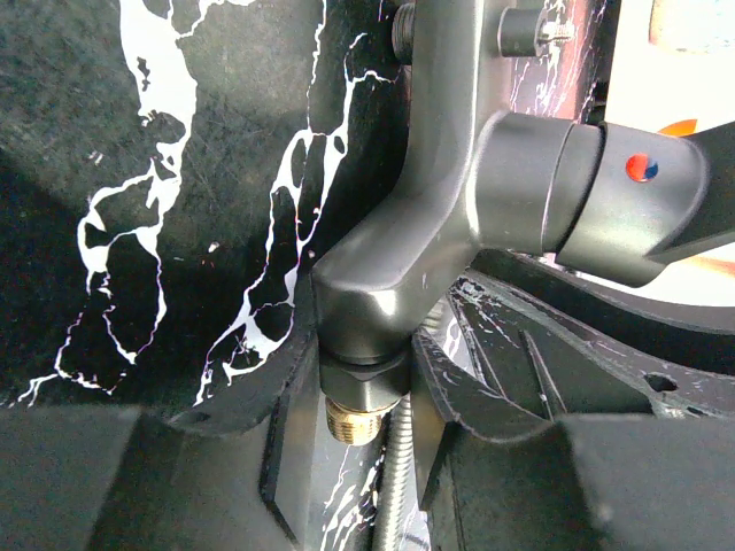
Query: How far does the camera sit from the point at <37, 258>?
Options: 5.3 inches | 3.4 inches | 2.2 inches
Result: 3.4 inches
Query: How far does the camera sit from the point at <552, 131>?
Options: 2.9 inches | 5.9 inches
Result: 5.9 inches
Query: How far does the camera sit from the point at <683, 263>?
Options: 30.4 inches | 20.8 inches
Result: 20.8 inches
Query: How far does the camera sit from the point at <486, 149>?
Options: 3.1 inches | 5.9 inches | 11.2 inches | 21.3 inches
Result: 5.9 inches
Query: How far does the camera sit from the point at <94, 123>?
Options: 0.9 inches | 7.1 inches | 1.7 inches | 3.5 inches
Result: 3.5 inches
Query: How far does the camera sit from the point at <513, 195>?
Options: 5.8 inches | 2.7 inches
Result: 5.8 inches
